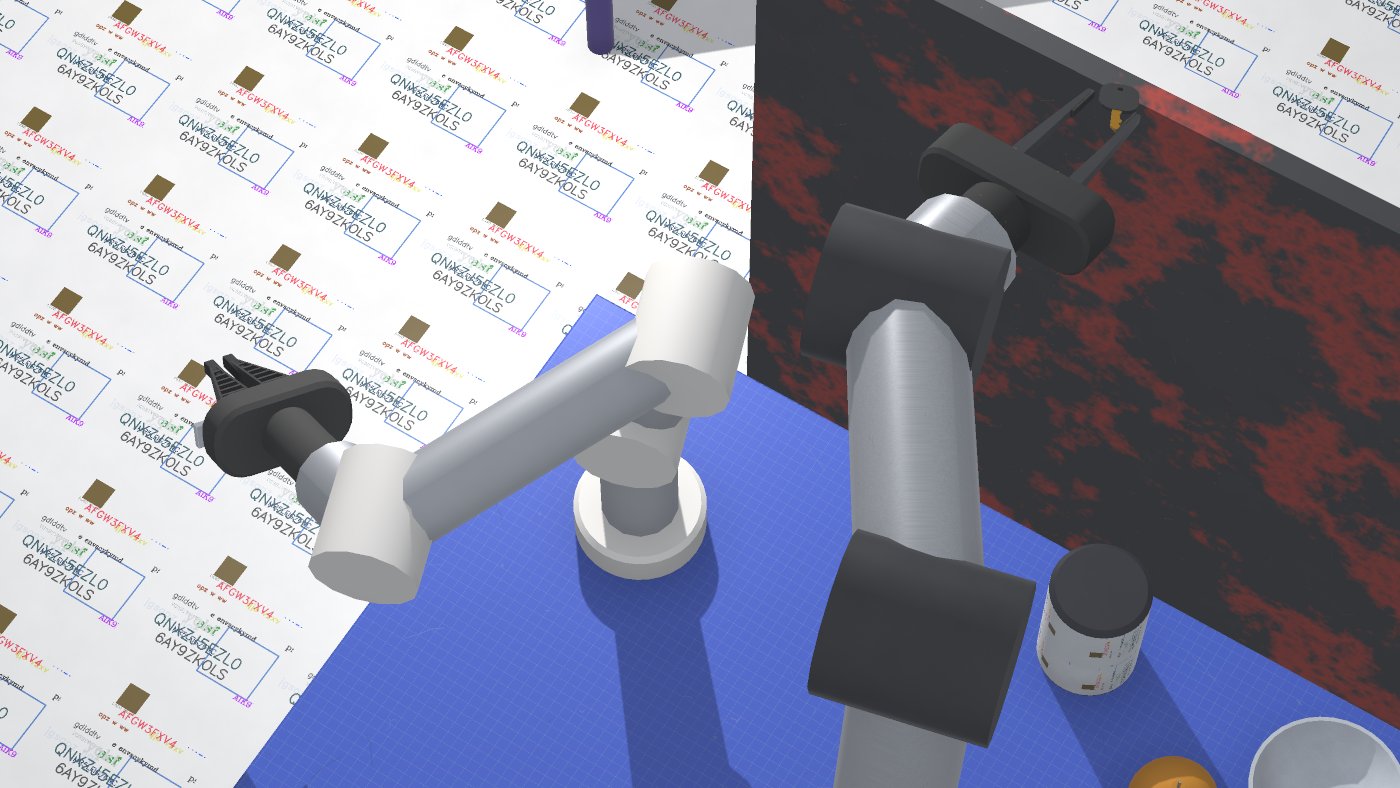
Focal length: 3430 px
- how far is the key located at [1118, 101] from the can located at [1094, 619] in real life
Roughly is fine. Spell it out.
- Thirty-seven centimetres
- how far away is the can located at [1094, 619] from the camera in this shot
Roughly is fine. Spell it out.
- Two hundred forty-two centimetres
- How much distance separates the camera from pixel [89, 347]? Roughly is fine. Spell it out.
- Three hundred forty centimetres
- Give me the depth of the key located at [1118, 101]. Roughly is fine. Spell it out.
- Two hundred thirty-three centimetres
